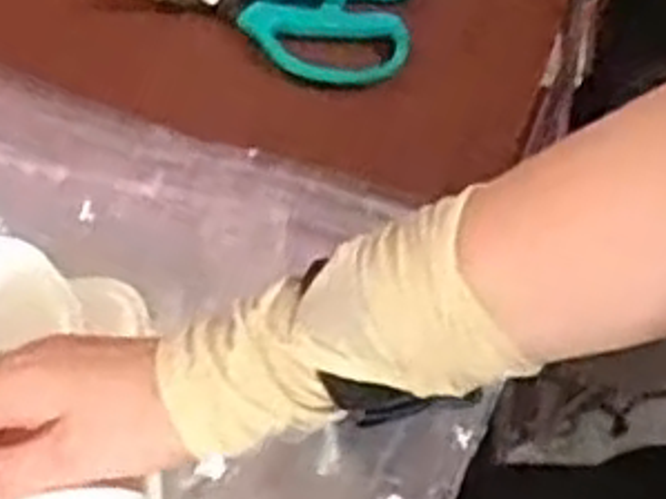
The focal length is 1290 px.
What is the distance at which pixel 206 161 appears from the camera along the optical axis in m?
0.613

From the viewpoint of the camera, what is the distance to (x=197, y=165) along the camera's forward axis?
1.998 feet

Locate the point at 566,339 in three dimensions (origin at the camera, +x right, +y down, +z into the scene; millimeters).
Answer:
(81, 31, 442)

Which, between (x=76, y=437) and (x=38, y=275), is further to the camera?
(x=38, y=275)

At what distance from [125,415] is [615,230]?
0.188 m

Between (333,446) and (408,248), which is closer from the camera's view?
(408,248)

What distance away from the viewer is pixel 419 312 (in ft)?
1.455

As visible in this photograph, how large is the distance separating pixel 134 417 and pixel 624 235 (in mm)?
188

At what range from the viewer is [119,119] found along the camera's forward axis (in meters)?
0.628

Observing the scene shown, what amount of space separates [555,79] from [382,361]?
245mm

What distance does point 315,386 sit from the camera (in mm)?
463

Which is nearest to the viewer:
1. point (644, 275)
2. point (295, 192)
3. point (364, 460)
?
point (644, 275)

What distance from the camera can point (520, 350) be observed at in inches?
17.72

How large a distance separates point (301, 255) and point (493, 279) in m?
0.171

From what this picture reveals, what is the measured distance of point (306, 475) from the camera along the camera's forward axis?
0.540 m

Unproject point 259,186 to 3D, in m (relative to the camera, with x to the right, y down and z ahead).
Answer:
(-0.034, -0.029, 0.600)

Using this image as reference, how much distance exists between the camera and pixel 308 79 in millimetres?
635

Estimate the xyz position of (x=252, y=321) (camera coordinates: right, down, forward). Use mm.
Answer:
(-29, 26, 467)

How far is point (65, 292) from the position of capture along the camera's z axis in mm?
573

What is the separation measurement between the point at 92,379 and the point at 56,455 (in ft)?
0.097

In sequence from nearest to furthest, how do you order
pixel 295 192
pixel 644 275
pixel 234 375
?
pixel 644 275
pixel 234 375
pixel 295 192

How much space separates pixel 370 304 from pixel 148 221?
0.580 ft
